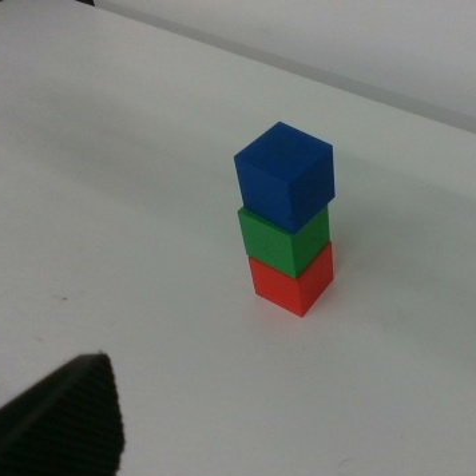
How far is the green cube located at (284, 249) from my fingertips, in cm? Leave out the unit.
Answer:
33.2
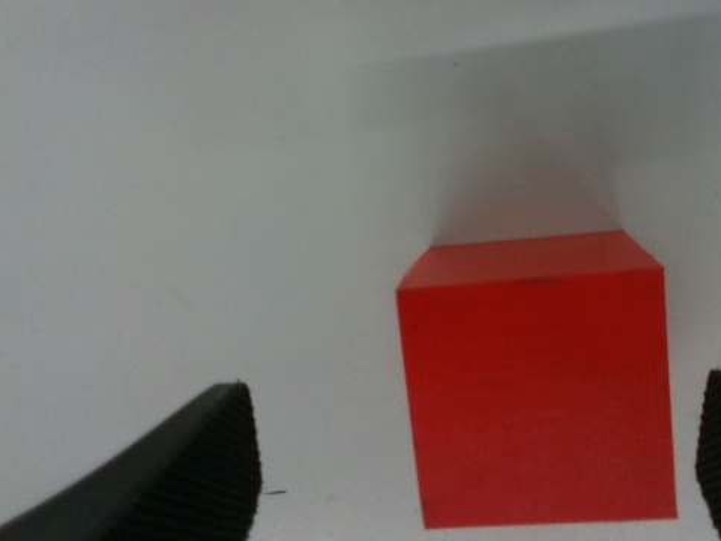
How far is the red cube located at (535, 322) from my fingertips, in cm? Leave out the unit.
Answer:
2.6
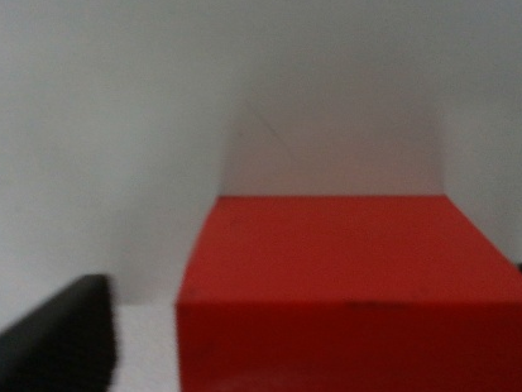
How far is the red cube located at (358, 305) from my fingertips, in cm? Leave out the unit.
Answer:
4.2
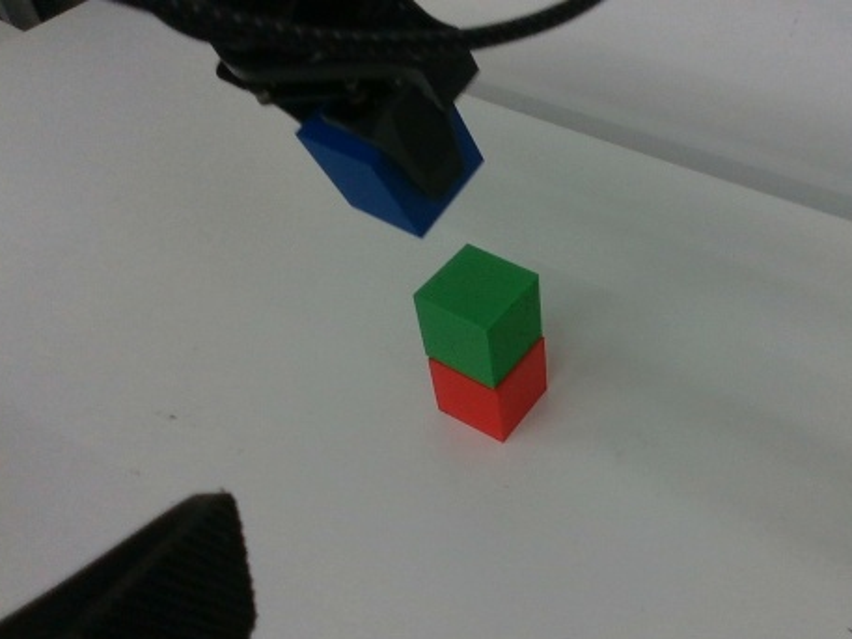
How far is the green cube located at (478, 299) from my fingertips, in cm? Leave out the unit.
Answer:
33.3
